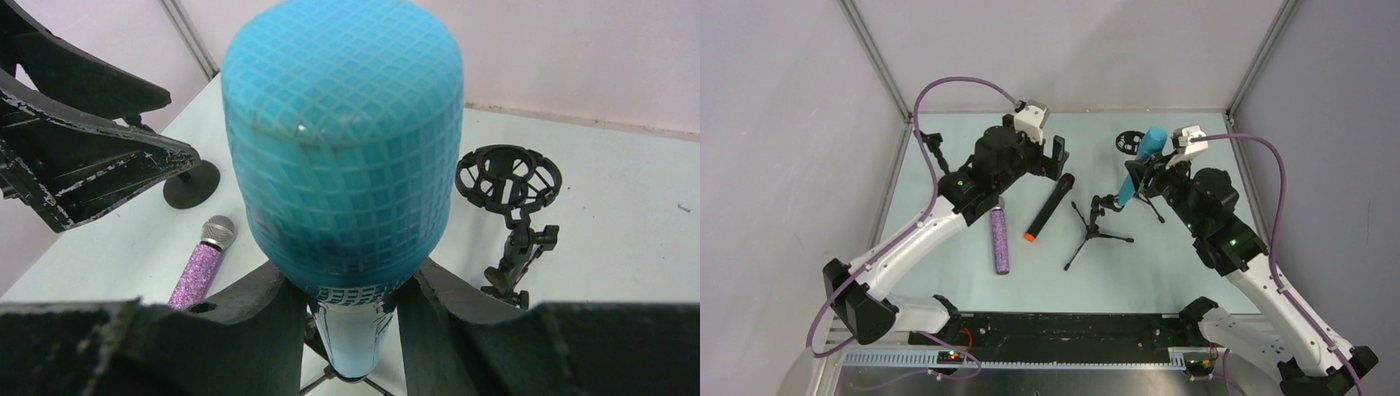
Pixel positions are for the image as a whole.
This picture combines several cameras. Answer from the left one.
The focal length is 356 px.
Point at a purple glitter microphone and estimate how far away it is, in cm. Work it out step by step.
Position in the image: (198, 267)
Endpoints: (190, 257), (217, 270)
Span in the image = √((217 - 190)² + (270 - 257)²) = 30 px
Real span ≈ 4.4 cm
Depth = focal length · real span / span in the image = 356 · 4.4 / 30 = 52.2 cm
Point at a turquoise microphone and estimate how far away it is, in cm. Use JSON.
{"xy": [343, 148], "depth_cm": 5.5}
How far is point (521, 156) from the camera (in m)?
0.34
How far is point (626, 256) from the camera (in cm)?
44.8
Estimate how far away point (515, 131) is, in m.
0.60
